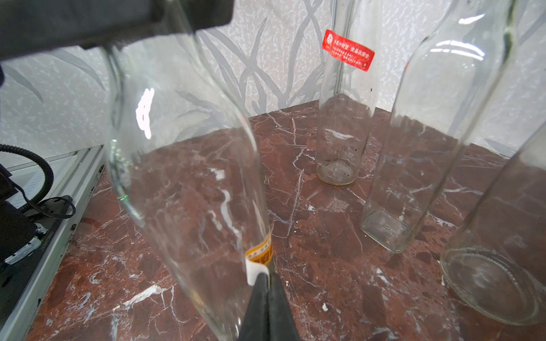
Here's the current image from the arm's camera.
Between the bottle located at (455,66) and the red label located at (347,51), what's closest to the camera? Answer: The bottle
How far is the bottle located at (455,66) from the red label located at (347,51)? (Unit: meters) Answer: 0.116 m
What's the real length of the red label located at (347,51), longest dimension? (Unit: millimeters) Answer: 67 mm
